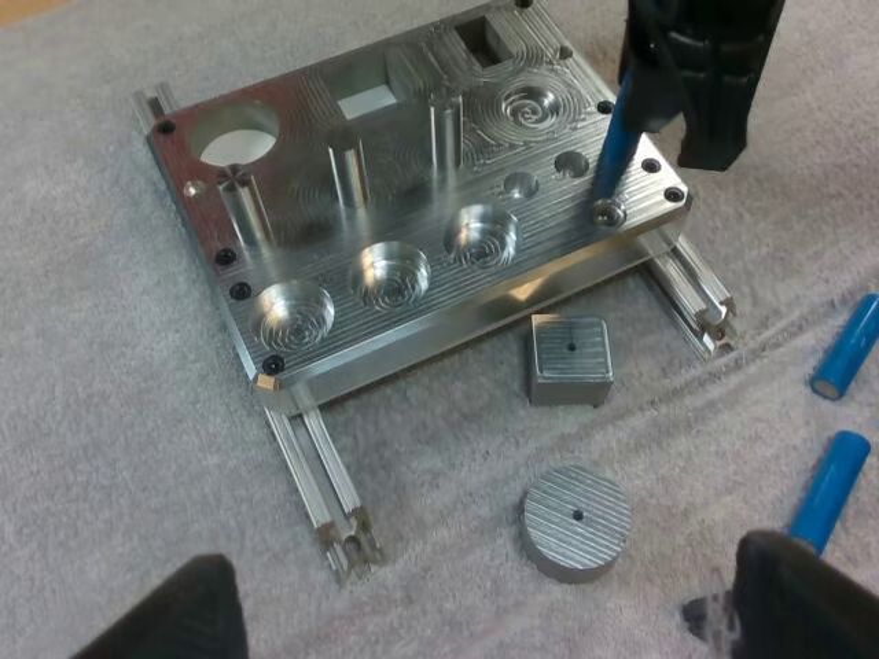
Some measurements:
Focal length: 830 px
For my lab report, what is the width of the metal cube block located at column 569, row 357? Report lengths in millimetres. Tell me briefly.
About 41 mm, judging by the image.

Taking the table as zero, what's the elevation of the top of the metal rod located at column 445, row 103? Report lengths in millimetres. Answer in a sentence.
It reaches 102 mm.

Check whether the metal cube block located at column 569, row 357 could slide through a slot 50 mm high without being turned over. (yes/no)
Yes.

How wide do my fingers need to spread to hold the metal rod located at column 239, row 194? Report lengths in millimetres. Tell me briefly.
Maybe 17 mm.

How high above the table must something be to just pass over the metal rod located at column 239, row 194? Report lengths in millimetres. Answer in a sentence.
It reaches 101 mm.

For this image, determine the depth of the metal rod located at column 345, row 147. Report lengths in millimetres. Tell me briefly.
Around 396 mm.

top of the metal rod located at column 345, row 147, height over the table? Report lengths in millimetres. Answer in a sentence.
It reaches 100 mm.

